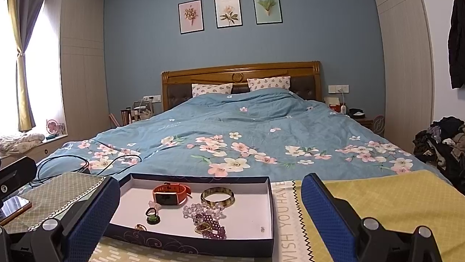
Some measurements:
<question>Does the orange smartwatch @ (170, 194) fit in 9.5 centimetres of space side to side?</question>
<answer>yes</answer>
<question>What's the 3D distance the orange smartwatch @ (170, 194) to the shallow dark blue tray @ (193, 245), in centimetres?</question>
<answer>Going straight from the orange smartwatch @ (170, 194) to the shallow dark blue tray @ (193, 245) covers 13.9 centimetres.</answer>
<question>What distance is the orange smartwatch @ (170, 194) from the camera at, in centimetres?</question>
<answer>From where the picture was taken, the orange smartwatch @ (170, 194) is about 37.7 centimetres away.</answer>
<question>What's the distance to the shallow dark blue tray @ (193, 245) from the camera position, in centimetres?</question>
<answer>Seen from the camera, the shallow dark blue tray @ (193, 245) lies at a depth of 24.9 centimetres.</answer>
